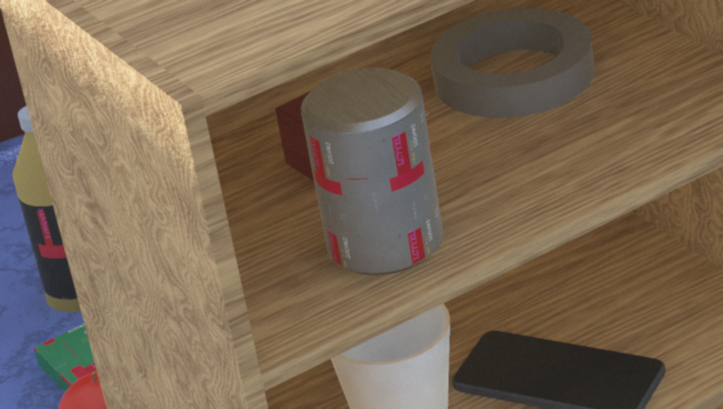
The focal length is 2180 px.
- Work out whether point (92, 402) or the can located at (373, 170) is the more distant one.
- point (92, 402)
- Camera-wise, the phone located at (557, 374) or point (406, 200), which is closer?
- point (406, 200)
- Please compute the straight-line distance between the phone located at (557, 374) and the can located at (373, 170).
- about 1.0 ft
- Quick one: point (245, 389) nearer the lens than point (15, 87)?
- yep
